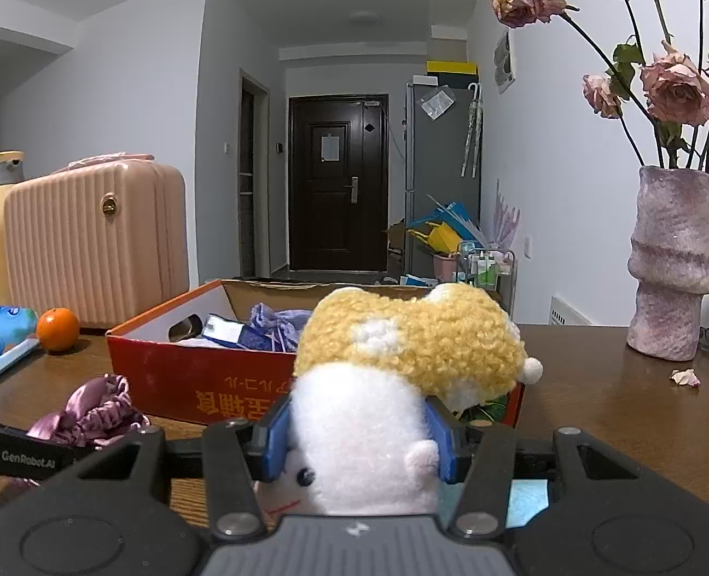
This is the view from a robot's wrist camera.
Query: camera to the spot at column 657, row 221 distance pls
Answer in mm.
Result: 386 millimetres
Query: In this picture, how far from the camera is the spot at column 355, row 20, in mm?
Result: 3377 millimetres
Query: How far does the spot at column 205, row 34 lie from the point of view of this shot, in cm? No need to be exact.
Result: 239 centimetres
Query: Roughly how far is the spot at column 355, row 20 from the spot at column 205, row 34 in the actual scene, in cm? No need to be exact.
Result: 166 centimetres
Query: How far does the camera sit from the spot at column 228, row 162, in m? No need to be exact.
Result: 3.11 metres
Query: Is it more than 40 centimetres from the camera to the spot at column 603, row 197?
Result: Yes
